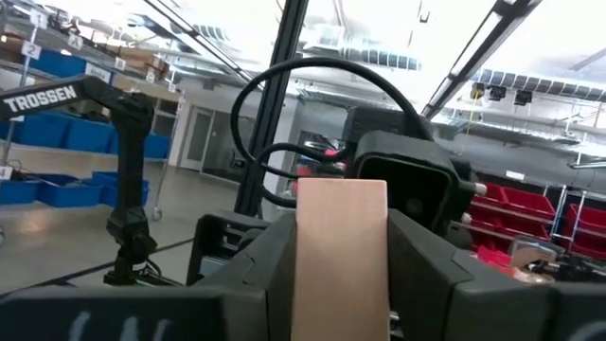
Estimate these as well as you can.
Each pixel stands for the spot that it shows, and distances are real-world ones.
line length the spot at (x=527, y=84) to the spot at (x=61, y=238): 15.6 feet
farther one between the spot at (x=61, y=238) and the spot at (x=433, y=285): the spot at (x=61, y=238)
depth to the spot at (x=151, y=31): 12.5 feet
